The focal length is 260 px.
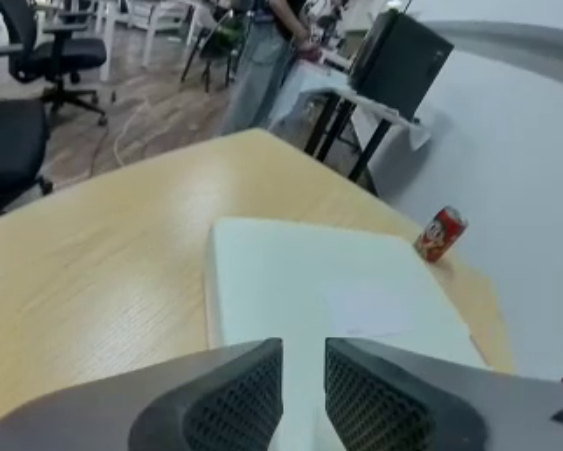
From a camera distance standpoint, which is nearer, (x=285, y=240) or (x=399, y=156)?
(x=285, y=240)

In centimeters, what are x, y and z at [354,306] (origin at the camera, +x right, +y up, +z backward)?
(6.0, -6.9, -21.2)

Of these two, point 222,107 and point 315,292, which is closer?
point 315,292

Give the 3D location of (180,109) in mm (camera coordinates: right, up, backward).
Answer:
(-890, 1004, -2122)

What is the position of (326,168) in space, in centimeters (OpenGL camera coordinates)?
(9.1, 11.7, -53.0)

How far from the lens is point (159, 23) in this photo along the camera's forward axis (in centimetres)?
391.1

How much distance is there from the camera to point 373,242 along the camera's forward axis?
0.289m

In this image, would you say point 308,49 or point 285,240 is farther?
point 308,49

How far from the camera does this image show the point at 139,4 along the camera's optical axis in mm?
1860

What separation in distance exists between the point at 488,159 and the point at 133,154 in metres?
1.964

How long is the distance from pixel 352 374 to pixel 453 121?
70.09 inches

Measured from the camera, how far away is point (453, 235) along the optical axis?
0.368 m

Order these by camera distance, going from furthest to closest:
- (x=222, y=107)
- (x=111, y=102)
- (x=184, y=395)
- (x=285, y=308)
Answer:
(x=222, y=107), (x=111, y=102), (x=285, y=308), (x=184, y=395)

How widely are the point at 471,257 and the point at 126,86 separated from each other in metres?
2.877

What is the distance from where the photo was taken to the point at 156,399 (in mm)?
68

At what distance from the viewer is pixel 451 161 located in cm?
130.2

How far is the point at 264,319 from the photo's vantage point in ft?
0.586

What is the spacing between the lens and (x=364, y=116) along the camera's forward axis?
309.7 cm

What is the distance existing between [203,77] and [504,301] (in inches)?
134.96

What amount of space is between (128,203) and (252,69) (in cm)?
147.6

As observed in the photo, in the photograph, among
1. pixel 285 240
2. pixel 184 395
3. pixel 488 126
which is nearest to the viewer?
pixel 184 395

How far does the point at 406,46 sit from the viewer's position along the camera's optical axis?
1.114 m

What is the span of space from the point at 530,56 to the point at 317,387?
166.8cm
